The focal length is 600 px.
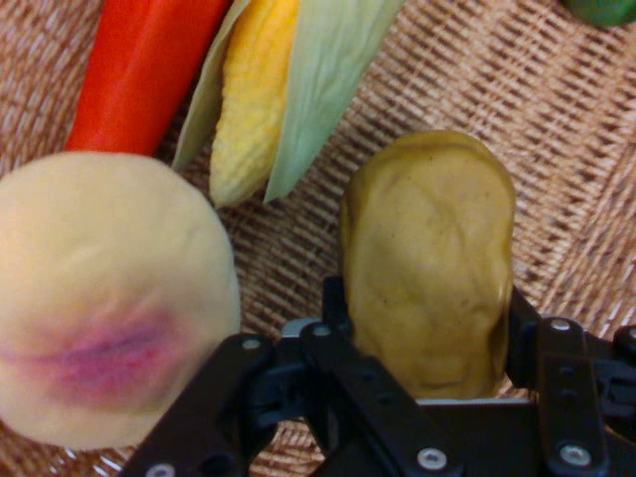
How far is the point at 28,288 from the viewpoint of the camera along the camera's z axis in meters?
0.14

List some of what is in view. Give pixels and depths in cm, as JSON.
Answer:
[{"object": "pink blush", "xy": [105, 297], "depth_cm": 14.6}, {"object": "brownish potato", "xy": [430, 261], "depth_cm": 16.9}]

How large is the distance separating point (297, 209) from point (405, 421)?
134 millimetres

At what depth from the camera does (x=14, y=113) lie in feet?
0.72

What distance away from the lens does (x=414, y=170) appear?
0.17 m

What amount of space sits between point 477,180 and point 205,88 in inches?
3.43

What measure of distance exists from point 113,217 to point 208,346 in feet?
0.13

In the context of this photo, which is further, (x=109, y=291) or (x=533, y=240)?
(x=533, y=240)

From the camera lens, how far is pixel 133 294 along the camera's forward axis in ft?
0.49

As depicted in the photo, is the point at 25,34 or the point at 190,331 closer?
the point at 190,331

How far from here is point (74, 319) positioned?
0.474 ft

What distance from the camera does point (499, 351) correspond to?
0.555 ft

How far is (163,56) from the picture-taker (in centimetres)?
18.8

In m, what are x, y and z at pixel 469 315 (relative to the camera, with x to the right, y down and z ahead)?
(0.042, 0.022, 0.168)

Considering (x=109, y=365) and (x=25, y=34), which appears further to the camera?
(x=25, y=34)

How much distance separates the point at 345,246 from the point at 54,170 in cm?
8.1

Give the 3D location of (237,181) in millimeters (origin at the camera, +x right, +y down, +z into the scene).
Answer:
(-25, -17, 181)

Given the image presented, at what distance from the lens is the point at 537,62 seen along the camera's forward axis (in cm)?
23.8
